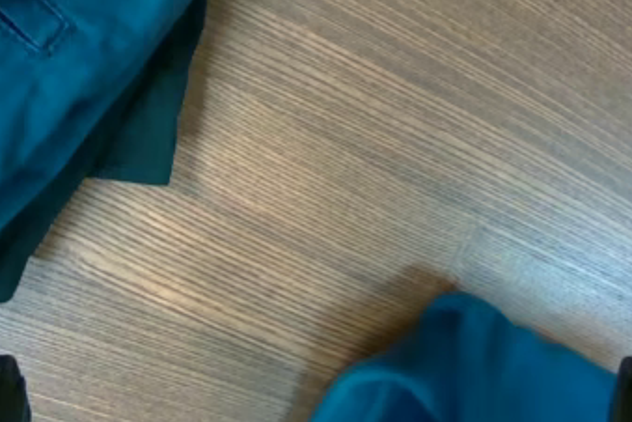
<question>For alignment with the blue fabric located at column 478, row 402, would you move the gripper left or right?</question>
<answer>right</answer>
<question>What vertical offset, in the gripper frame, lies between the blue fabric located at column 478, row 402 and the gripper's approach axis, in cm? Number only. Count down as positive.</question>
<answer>14.5</answer>
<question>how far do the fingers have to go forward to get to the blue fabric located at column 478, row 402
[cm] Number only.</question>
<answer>13.3</answer>
